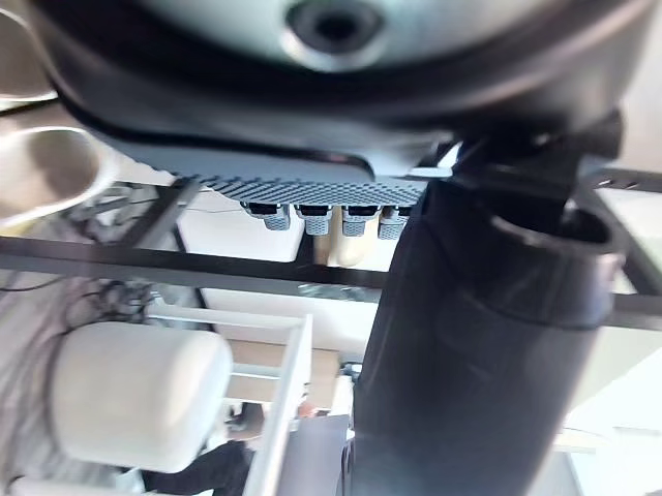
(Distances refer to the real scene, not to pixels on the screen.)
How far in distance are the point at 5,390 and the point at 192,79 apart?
1120mm

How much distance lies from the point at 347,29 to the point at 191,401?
42.61 inches

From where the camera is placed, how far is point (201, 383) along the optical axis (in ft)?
3.19

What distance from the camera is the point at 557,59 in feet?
0.12

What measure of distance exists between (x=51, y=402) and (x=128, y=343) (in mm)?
248

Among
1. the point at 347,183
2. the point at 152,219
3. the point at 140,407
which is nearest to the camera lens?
the point at 347,183

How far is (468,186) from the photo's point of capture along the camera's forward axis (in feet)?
0.16

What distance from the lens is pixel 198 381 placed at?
954 millimetres

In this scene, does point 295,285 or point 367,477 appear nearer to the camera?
point 367,477

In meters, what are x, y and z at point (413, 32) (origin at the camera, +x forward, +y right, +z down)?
(0.036, 0.008, -0.028)

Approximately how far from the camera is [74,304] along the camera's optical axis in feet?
3.03

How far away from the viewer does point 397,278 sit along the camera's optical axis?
0.202ft

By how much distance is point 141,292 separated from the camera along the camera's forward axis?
1.21 m

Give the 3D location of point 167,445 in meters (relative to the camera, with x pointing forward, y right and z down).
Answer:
(0.850, -0.486, 0.496)

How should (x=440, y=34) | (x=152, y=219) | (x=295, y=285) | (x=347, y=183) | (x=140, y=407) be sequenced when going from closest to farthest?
(x=440, y=34)
(x=347, y=183)
(x=295, y=285)
(x=152, y=219)
(x=140, y=407)

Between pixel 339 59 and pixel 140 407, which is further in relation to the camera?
pixel 140 407

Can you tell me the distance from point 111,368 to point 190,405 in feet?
0.78

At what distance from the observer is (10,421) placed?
29.75 inches

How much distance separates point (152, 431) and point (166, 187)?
776mm

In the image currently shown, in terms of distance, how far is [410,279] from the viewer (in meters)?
0.06

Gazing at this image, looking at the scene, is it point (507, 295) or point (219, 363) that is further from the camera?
point (219, 363)

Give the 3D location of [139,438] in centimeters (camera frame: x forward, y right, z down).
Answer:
(84.4, -56.0, 47.4)

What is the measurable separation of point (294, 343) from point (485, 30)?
3.624ft
